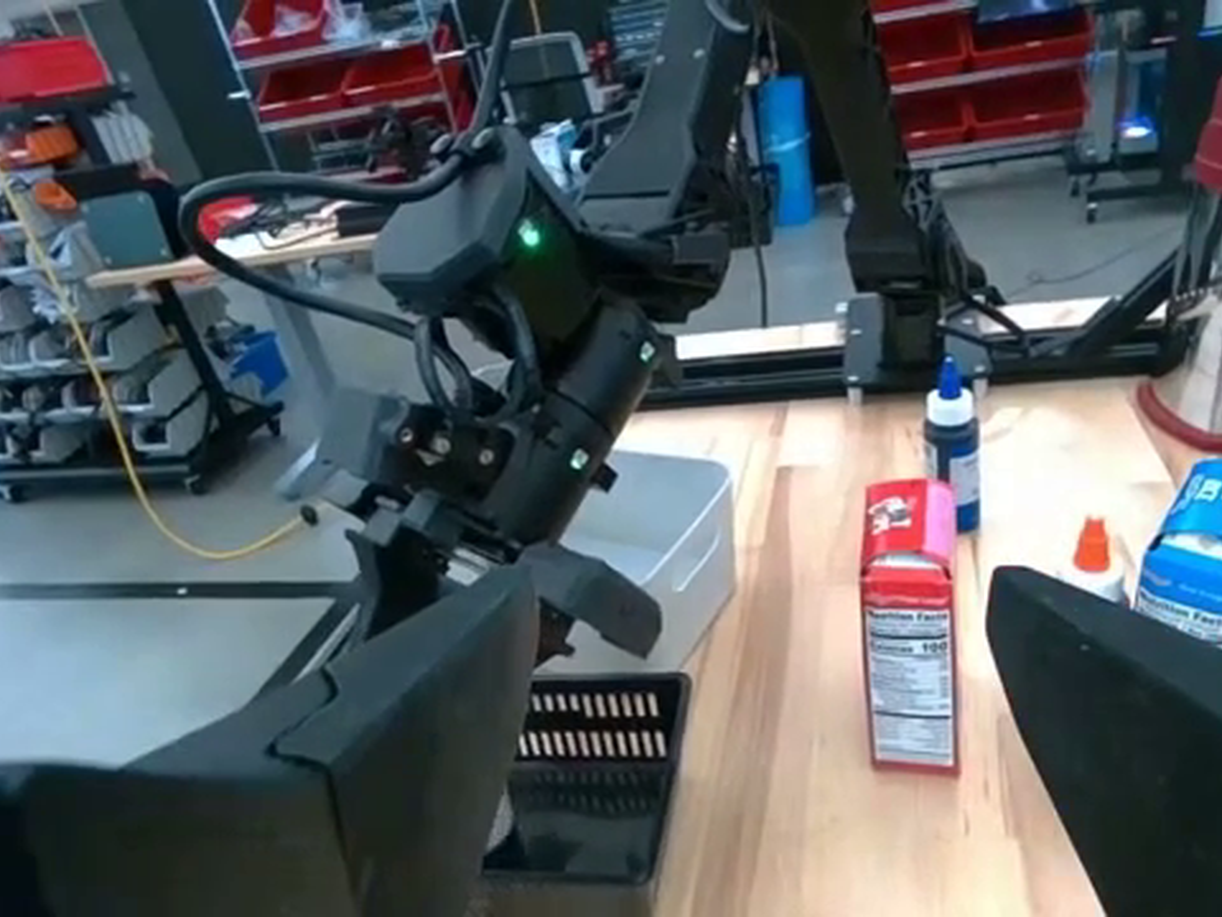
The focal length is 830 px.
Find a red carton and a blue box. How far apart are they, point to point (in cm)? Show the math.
Red carton: at (910, 622), depth ≈ 34.6 cm
Blue box: at (1210, 556), depth ≈ 31.1 cm
Gap across the image ≈ 11.1 cm
Depth gap = 34.6 − 31.1 = 3.5 cm
Total distance = √(gap across the image² + depth gap²) = √(11.1² + 3.5²) = 11.6 cm
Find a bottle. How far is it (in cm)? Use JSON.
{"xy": [950, 403], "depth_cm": 51.2}
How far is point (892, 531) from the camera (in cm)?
35.6
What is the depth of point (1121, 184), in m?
3.812
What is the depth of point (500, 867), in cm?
38.8
